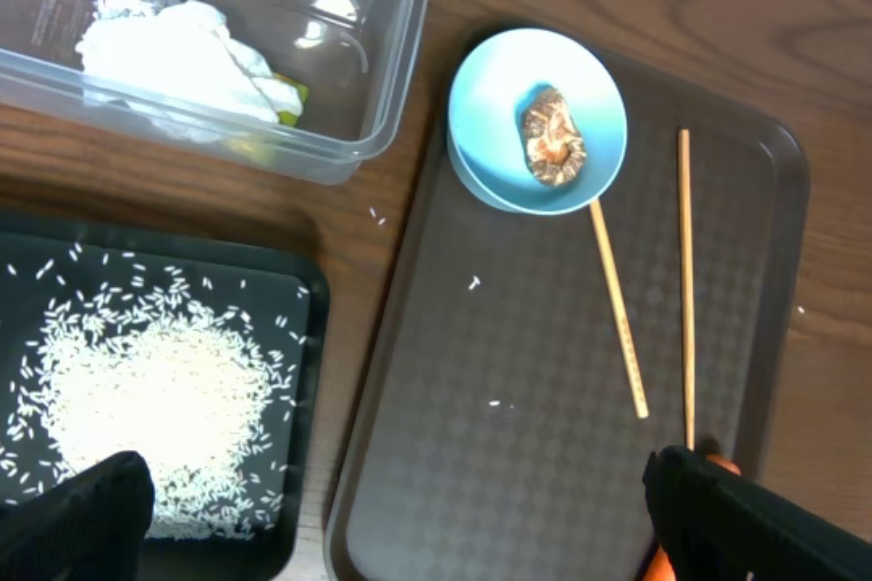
Suppose the picture is rotated 270 degrees counterclockwise. Is the white tissue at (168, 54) then in the bottom or top half? Answer: top
Which side of the image has the white tissue in it, right or left? Answer: left
